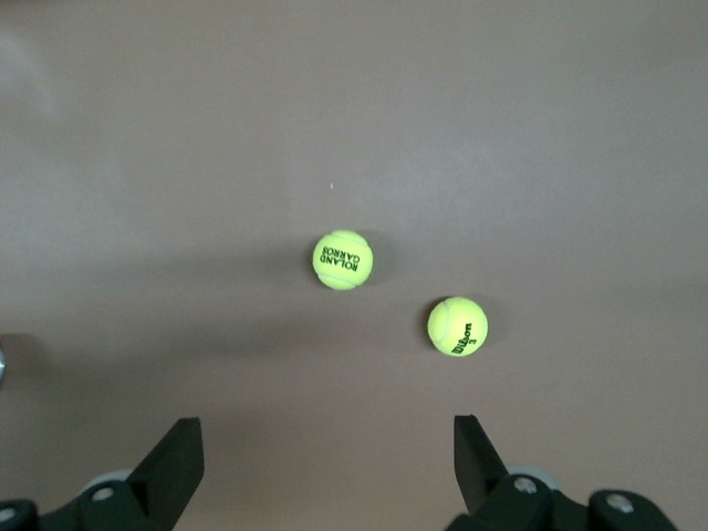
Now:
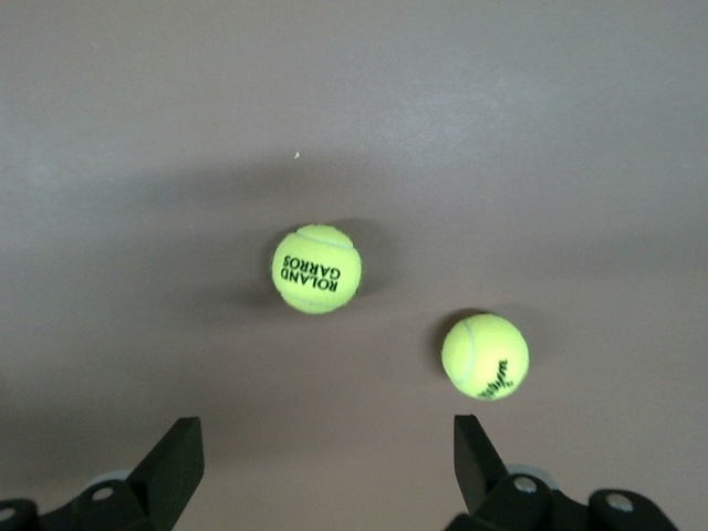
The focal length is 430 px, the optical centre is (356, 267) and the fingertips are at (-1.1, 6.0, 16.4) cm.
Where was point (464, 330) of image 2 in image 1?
[442, 305]
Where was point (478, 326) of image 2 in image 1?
[452, 302]
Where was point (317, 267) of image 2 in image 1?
[345, 254]
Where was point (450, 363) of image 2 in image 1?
[432, 328]
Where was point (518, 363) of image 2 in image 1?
[479, 327]
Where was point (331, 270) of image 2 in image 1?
[354, 256]
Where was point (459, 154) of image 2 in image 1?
[439, 189]
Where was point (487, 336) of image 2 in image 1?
[457, 308]
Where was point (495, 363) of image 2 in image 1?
[463, 326]
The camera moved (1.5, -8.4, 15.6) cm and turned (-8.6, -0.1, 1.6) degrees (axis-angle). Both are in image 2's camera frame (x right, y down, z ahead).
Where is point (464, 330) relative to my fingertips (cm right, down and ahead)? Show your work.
Match in image 1: (442, 305)
Lens distortion: small
With the camera's turn undone = (442, 305) rotated by (8.6, 0.1, -1.6) degrees = (443, 238)
Disparity in y = 238 - 330 = -92 px
Pixels from centre = 238 - 267 = -29 px
Depth = (focal length * move down - pixels from centre * move ahead) / disparity = (430 * (-8.4) - (-29) * 15.6) / (-92) = (-3612 - (-452.4)) / (-92) = -3159.6 / (-92) = 34.3 cm
Right of the camera = (x - centre x) * depth / focal length = (464 - 356) * 34.3 / 430 = 8.6 cm
Down from the camera = (y - centre y) * depth / focal length = (330 - 267) * 34.3 / 430 = 5.0 cm
From the fingertips = (right, down, depth) - fingertips = (8.6, 5.0, 34.3) - (-1.1, 6.0, 16.4) = (9.7, -1.0, 17.9) cm
Would the fingertips close on that exact spot? no
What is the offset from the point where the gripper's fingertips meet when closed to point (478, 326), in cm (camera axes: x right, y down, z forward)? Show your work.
Match in image 1: (452, 302)
Lens distortion: small
With the camera's turn undone = (452, 302) rotated by (8.6, 0.1, -1.6) degrees = (453, 235)
Disparity in y = 235 - 326 = -91 px
Pixels from centre = 235 - 267 = -32 px
Depth = (focal length * move down - pixels from centre * move ahead) / disparity = (430 * (-8.4) - (-32) * 15.6) / (-91) = (-3612 - (-499.2)) / (-91) = -3112.8 / (-91) = 34.2 cm
Right of the camera = (x - centre x) * depth / focal length = (478 - 356) * 34.2 / 430 = 9.7 cm
Down from the camera = (y - centre y) * depth / focal length = (326 - 267) * 34.2 / 430 = 4.7 cm
From the fingertips = (right, down, depth) - fingertips = (9.7, 4.7, 34.2) - (-1.1, 6.0, 16.4) = (10.8, -1.3, 17.8) cm
Would the fingertips close on that exact spot? no
